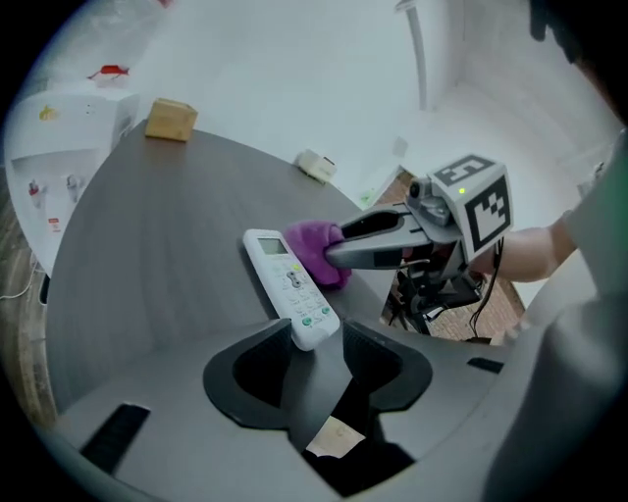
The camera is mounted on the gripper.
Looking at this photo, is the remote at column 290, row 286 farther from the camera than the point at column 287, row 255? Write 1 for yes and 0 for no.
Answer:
0
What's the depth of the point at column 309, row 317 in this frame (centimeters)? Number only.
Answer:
11.4
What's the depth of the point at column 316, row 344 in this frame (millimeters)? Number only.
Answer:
103
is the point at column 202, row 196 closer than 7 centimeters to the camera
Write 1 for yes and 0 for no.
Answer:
0
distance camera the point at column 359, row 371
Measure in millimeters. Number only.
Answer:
73
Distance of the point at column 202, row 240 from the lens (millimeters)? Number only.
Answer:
126
